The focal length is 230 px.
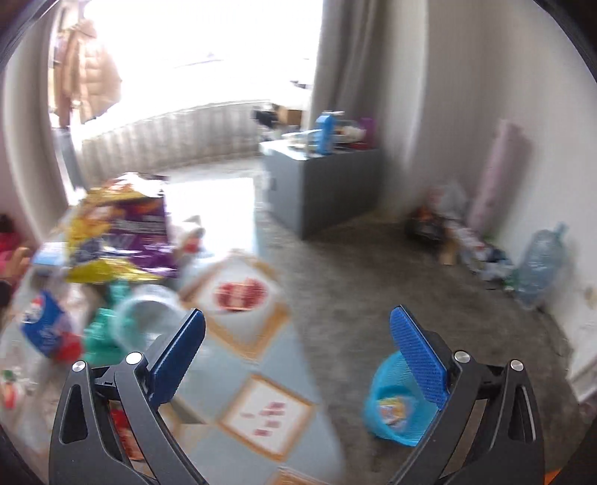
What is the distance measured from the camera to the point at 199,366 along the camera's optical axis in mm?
200

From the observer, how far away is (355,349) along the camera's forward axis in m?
0.70

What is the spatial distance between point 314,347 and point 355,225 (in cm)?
75.1

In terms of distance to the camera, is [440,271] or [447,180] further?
[447,180]

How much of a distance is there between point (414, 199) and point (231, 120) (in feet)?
5.81

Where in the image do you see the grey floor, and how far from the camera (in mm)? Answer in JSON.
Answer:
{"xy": [373, 290], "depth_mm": 889}

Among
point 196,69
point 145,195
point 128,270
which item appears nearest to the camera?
point 128,270

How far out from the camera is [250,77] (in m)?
1.70

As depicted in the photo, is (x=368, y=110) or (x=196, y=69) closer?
(x=368, y=110)

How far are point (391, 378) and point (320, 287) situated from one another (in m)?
0.47

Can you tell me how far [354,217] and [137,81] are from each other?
2.24m

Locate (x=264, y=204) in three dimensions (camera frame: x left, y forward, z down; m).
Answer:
(0.196, 1.403, -0.265)

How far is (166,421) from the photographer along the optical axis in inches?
5.75

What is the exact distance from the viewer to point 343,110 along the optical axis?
117.9 centimetres

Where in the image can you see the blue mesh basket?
(395, 410)

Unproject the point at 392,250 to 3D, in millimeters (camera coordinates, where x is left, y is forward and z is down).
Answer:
(-487, 1088, 16)

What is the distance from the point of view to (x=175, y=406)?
16.0 cm

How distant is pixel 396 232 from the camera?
120.4 cm

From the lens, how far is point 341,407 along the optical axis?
544mm
